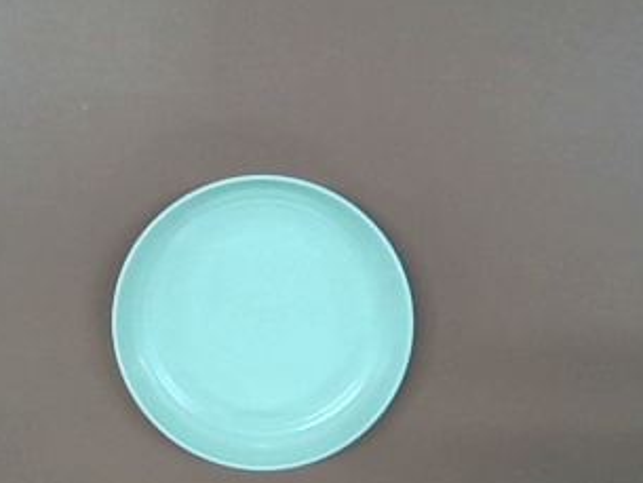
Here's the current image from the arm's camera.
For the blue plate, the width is 7.8 in.
